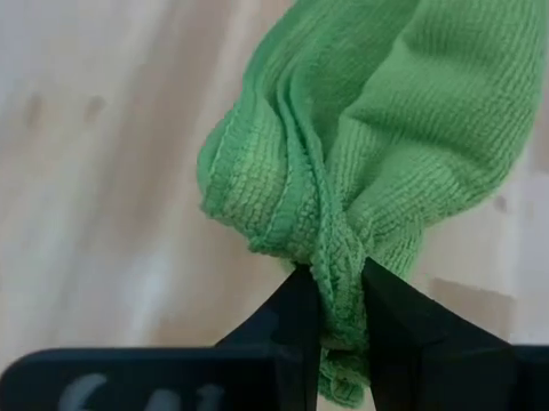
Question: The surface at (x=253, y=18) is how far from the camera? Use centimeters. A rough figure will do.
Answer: About 21 cm

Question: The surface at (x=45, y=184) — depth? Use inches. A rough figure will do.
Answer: About 7 in

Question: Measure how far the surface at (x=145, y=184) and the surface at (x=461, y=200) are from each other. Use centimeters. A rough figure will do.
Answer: About 14 cm

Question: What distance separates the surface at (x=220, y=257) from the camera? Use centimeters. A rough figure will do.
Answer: About 18 cm

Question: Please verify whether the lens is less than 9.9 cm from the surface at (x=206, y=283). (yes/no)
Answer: No

